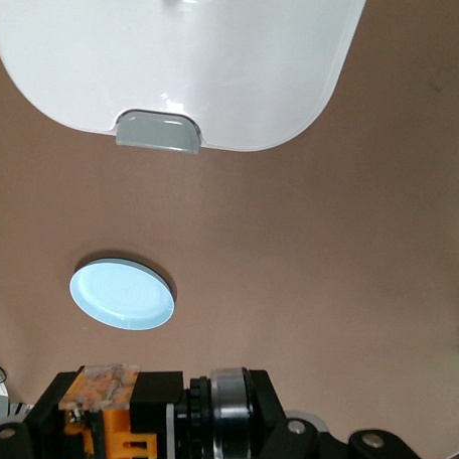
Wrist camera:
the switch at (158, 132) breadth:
3 cm.
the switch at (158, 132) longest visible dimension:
6 cm.
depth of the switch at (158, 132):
30 cm.
